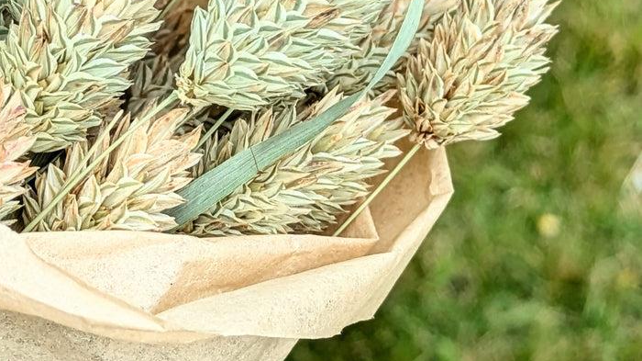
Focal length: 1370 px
The beige dried seed head at [302, 170] lies at roughly 8.5 inches from the camera.
The surface at [204, 43] and the beige dried seed head at [302, 170] sit about 1.1 inches from each other.
From the look of it, the surface at [78, 90] is 7.9 inches from the camera.
The camera sees the surface at [370, 135] at a depth of 8.9 inches.
